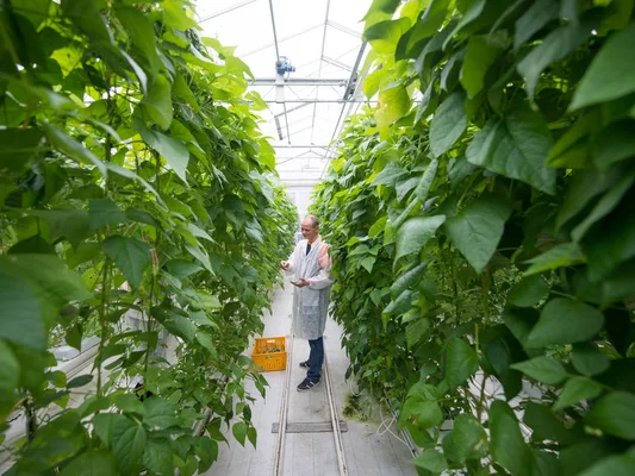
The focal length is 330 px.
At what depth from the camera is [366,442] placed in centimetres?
175

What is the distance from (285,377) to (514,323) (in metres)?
2.28

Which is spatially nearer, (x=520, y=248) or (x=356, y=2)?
(x=520, y=248)

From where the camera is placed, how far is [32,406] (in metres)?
0.52

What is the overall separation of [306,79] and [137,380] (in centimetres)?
430

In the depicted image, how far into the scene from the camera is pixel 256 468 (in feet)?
5.12

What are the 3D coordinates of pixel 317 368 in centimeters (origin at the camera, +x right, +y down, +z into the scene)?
(0, 97, 248)

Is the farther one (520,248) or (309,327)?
(309,327)

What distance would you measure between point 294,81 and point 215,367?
4.31m

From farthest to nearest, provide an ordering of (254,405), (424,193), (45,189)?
(254,405) > (424,193) > (45,189)

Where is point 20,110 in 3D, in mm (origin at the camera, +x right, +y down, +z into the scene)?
(-388, -167, 427)

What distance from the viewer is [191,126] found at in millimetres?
842

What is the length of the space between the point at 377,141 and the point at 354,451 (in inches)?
60.0

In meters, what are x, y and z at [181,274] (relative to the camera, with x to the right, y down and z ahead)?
(-0.27, 0.07, 0.67)

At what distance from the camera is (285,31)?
13.7ft

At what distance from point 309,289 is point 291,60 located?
3.83m

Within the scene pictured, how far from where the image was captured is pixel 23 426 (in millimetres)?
1777

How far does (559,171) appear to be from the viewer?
1.60 feet

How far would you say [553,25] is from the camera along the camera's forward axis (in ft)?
1.25

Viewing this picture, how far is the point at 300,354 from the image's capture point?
3028 millimetres

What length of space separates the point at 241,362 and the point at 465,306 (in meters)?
0.98

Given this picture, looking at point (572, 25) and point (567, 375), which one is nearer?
point (572, 25)

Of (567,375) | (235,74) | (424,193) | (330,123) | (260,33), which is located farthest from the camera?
(330,123)
